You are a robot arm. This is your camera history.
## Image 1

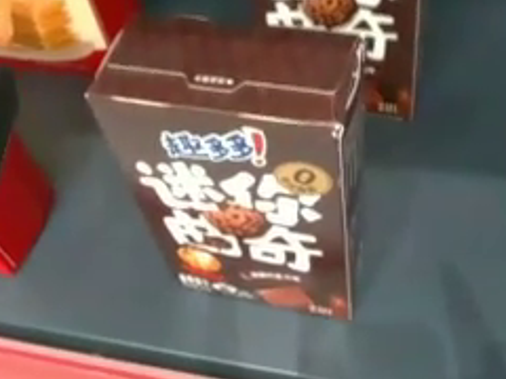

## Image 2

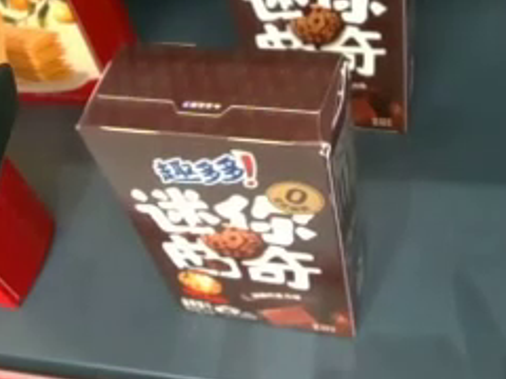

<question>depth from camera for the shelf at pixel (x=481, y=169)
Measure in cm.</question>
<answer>37.9 cm</answer>
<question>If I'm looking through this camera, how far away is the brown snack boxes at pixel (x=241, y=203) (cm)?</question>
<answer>25.3 cm</answer>
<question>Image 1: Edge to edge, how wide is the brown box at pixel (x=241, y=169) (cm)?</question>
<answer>8.7 cm</answer>
